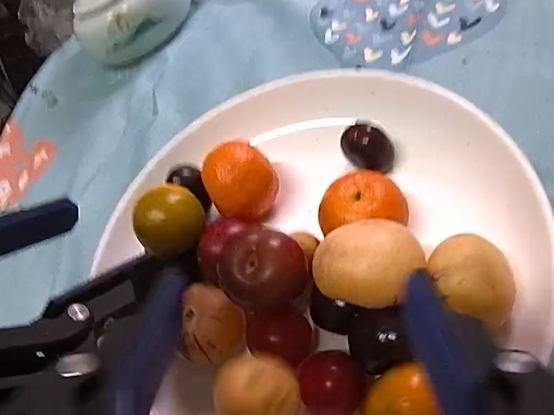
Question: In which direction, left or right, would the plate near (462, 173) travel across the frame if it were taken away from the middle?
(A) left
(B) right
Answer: B

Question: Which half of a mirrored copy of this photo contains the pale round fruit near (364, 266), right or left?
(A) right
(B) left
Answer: B

